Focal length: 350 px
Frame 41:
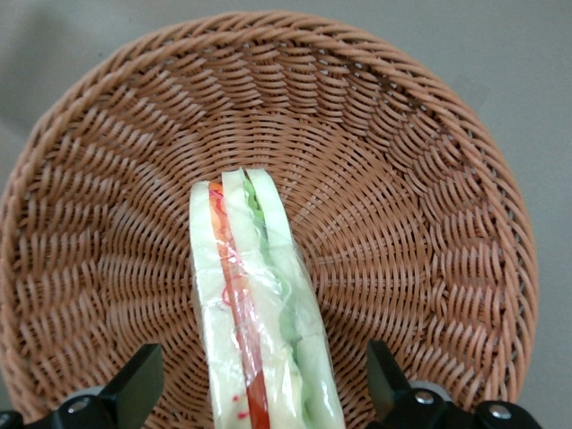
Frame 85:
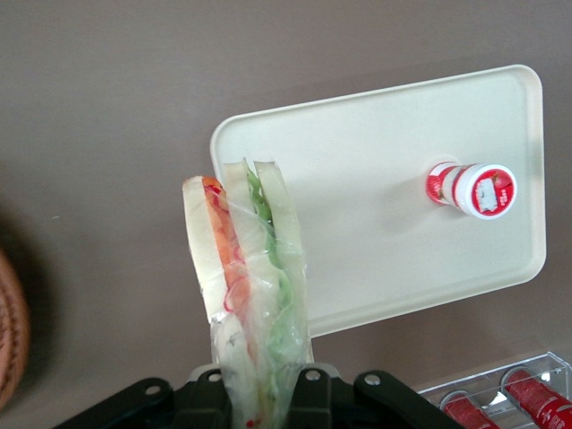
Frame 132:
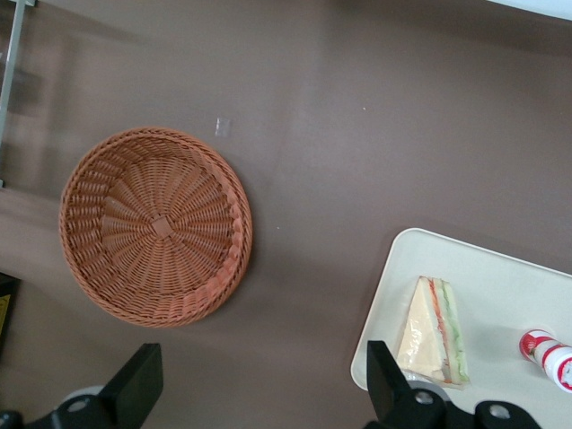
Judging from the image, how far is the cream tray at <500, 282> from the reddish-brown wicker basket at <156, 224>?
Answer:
53.6 centimetres.
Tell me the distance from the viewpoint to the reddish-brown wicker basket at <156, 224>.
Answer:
55.4 centimetres.
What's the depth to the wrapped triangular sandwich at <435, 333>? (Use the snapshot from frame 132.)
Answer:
46.2 centimetres.
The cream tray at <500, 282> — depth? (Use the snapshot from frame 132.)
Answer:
51.6 centimetres.
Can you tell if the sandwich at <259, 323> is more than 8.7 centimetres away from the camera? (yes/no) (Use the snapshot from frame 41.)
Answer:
Yes.
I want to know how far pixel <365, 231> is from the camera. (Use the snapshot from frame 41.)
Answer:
22.3 centimetres.
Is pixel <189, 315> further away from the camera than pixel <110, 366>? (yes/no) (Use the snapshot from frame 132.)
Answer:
No.
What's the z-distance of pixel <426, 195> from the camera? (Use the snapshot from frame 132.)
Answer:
52.2 centimetres.
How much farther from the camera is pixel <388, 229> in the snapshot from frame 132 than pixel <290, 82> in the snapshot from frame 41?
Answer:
32.2 centimetres.
